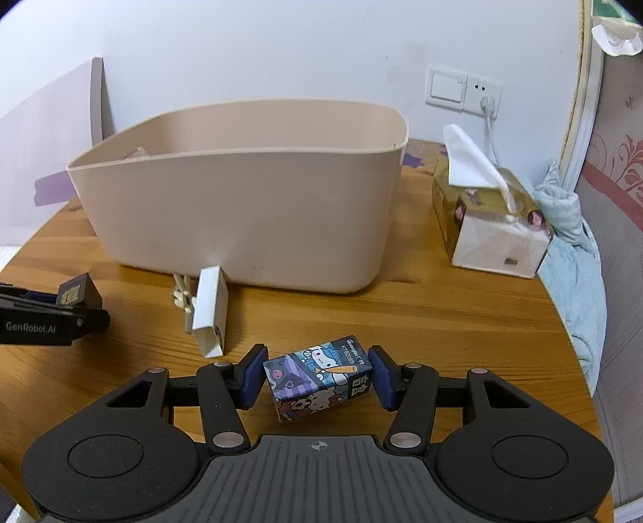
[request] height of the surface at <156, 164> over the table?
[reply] ~11.5 centimetres
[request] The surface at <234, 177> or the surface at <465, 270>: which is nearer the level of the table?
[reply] the surface at <465, 270>
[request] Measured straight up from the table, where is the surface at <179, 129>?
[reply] ~9.2 centimetres
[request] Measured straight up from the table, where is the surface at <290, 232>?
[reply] ~6.5 centimetres
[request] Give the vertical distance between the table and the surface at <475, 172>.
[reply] ~6.8 centimetres
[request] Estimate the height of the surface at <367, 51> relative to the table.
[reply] ~18.8 centimetres
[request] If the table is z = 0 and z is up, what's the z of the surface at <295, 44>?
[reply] ~20.2 centimetres
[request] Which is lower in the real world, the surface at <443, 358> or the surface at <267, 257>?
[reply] the surface at <443, 358>
